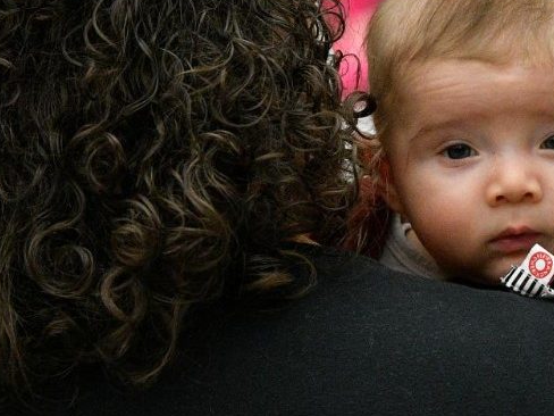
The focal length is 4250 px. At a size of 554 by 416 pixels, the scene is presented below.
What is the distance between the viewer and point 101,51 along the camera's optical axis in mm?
3208

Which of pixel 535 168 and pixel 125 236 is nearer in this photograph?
pixel 125 236

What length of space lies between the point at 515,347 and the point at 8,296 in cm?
39

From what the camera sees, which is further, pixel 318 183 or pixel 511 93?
pixel 511 93

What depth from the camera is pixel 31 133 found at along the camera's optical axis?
324cm

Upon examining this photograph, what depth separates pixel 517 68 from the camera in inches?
158

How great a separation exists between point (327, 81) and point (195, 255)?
28 centimetres

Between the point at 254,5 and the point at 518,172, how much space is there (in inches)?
26.4

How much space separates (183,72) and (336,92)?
0.77ft

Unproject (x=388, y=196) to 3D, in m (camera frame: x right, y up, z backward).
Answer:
(0.11, 0.01, -4.11)

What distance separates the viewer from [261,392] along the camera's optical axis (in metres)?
3.25

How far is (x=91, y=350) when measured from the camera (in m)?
3.24

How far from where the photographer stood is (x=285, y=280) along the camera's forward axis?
3.25 metres

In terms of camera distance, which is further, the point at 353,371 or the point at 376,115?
the point at 376,115

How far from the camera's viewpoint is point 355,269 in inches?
133

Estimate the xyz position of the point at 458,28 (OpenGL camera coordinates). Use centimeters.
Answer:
(17, 17, -399)

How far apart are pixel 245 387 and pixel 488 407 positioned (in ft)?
0.62

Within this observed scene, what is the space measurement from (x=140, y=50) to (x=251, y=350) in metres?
0.25

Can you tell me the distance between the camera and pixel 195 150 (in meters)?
3.21

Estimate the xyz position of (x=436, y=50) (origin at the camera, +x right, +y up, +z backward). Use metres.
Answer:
(0.15, 0.15, -3.99)

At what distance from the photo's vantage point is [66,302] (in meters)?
3.24
